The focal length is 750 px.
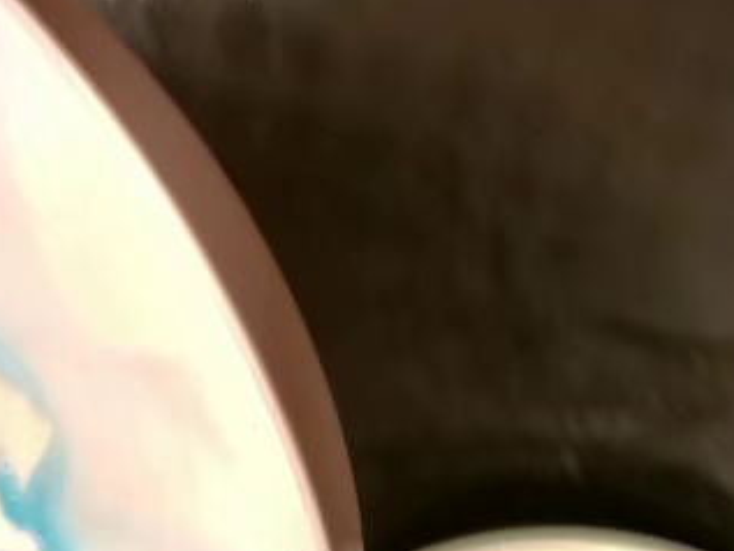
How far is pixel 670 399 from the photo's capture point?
0.189 m

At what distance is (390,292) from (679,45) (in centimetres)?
8.7

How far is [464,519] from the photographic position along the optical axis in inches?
8.10

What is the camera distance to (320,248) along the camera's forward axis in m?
0.192

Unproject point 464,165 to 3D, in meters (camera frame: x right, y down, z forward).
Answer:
(0.023, -0.026, 0.182)

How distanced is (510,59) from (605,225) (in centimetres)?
4.5

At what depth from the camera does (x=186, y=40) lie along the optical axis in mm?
183

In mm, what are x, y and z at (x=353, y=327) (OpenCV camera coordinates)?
(-4, 14, 196)

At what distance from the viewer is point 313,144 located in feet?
0.608

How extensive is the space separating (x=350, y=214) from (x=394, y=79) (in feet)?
0.111

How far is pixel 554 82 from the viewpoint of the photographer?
0.573ft

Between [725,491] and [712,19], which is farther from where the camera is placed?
[725,491]

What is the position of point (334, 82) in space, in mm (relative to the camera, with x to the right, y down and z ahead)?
(-8, -46, 181)

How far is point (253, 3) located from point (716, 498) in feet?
0.559

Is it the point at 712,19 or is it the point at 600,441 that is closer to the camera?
the point at 712,19

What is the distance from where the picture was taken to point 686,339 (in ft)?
0.608

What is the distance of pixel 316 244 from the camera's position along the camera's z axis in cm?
19.2

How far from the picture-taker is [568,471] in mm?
198

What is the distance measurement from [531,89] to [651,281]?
5.4 centimetres

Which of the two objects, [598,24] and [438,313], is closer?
[598,24]

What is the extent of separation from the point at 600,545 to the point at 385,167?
0.109 m
